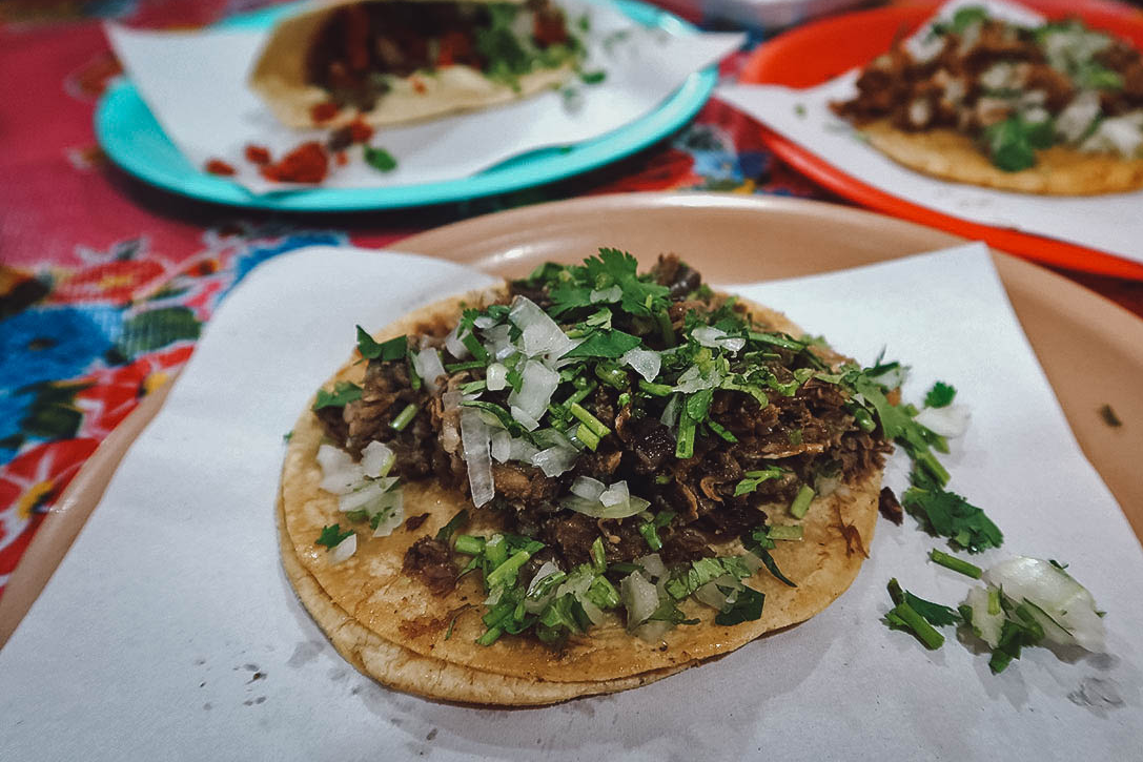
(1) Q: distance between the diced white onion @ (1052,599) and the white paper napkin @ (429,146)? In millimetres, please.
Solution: 239 millimetres
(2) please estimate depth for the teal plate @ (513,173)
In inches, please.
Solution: 10.7 inches
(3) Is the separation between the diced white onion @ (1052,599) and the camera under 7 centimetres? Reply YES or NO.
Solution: NO
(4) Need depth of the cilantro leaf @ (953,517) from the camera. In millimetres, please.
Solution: 172 millimetres
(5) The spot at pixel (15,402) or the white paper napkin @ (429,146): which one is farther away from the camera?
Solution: the white paper napkin @ (429,146)
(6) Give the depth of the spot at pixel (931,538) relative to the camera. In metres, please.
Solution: 0.173 metres
